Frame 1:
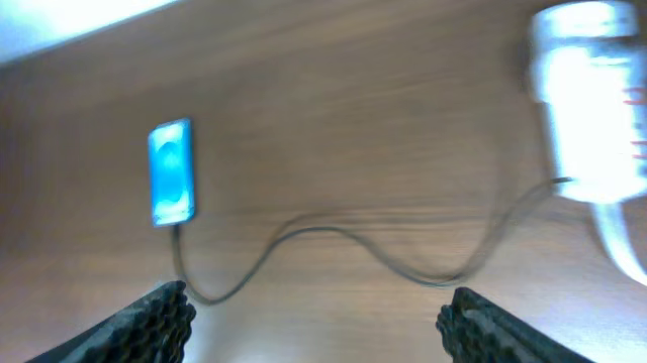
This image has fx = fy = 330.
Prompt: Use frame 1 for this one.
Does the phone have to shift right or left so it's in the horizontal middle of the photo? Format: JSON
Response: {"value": "right"}

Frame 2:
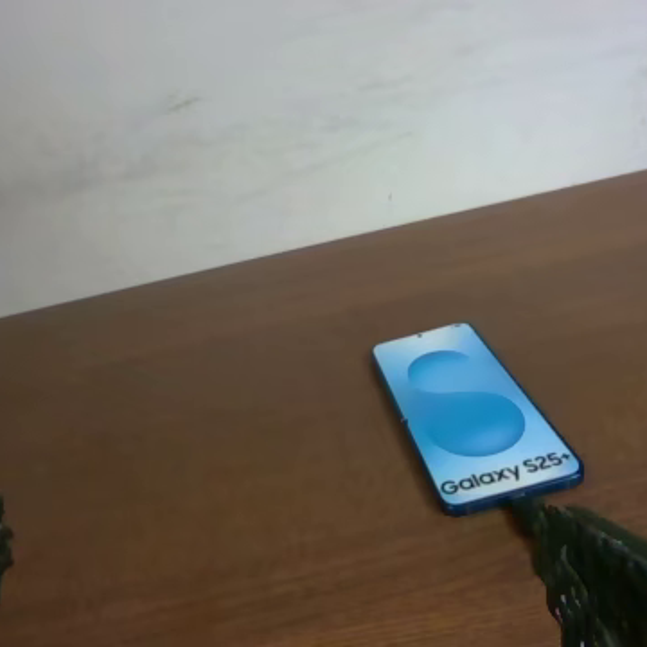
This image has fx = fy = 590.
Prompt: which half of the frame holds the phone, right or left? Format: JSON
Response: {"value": "right"}

